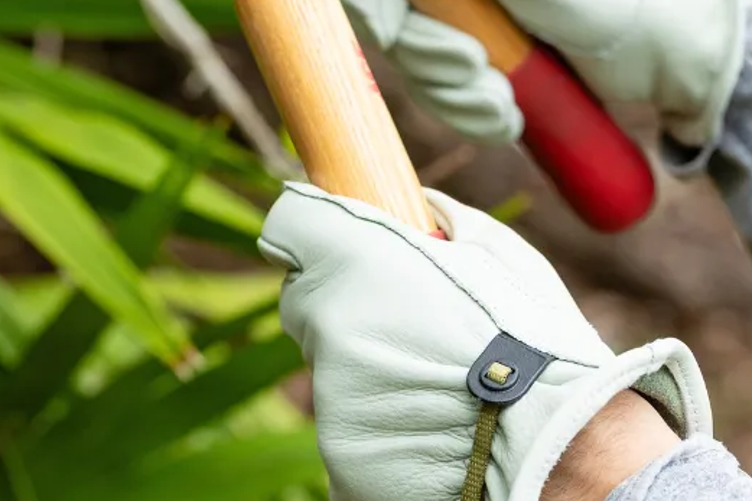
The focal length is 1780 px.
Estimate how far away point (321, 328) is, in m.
0.654
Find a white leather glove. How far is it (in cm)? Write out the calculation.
Pixel: (423, 361)
Edge pixels: (267, 218), (557, 456)
Span in pixels = sqrt((557 - 267)^2 + (456 - 218)^2) = 375 px
Actual span: about 13.6 cm
Depth = focal length * actual span / span in pixels = 1780 * 13.6 / 375 = 64.6 cm
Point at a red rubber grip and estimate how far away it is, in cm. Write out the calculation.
Pixel: (580, 145)
Edge pixels: (524, 59), (632, 223)
Span in pixels = sqrt((632 - 524)^2 + (223 - 59)^2) = 196 px
Actual span: about 8.8 cm
Depth = focal length * actual span / span in pixels = 1780 * 8.8 / 196 = 79.9 cm
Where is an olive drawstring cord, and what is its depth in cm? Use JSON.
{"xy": [474, 485], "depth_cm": 63.8}
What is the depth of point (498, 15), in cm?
78.7
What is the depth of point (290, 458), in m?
0.916
